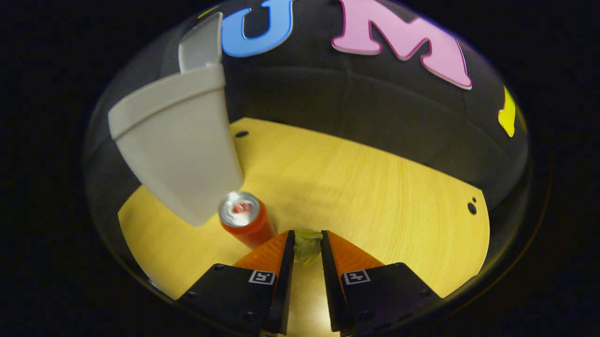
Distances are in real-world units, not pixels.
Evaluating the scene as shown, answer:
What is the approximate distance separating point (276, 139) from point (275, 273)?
16.97 inches

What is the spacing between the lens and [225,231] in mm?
230

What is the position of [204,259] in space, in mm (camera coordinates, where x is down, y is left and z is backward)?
(176, 173, -181)

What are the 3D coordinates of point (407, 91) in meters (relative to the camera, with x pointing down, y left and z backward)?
(-0.216, -0.249, -0.235)

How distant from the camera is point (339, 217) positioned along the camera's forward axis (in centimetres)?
25.3

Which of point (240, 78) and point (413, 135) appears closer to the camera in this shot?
point (413, 135)

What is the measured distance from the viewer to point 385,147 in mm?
397

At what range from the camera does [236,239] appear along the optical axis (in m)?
0.22

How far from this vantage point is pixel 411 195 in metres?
0.28

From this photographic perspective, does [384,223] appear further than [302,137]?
No

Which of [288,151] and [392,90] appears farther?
[288,151]

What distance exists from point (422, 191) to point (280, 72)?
0.53m

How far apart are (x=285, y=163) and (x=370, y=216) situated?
23.9cm

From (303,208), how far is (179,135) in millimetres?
247

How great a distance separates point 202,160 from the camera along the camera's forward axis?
0.19 metres

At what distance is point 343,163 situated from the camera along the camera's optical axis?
36.4 centimetres

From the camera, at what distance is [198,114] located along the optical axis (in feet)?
0.50
